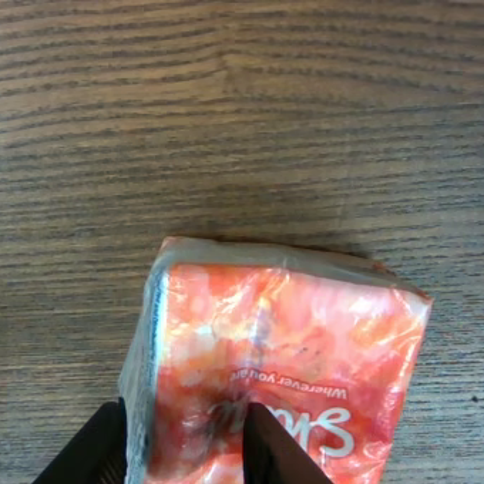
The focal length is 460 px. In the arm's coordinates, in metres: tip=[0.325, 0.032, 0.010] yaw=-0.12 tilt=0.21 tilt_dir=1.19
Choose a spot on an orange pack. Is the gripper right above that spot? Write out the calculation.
Orange pack: pixel (282, 326)
Spot straight below the gripper: (183, 424)
Gap right in the image ≈ 0.018 m
Gap up in the image ≈ 0.022 m
Image right, in the arm's axes = (cos(yaw), sin(yaw)) = (cos(-0.12), sin(-0.12)) = (0.993, -0.120)
Image up, in the arm's axes = (-sin(yaw), cos(yaw)) = (0.120, 0.993)
Move = gap right × image right + gap up × image up = 0.018 × (0.993, -0.120) + 0.022 × (0.120, 0.993) = (0.021, 0.020) m
Goal = tip + move = (0.325, 0.032) + (0.021, 0.020) = (0.346, 0.052) m
Length of the move = √(0.021² + 0.020²) = 0.029 m
Lined up (within 0.02 m)? 0.029 ≥ 0.02, so no
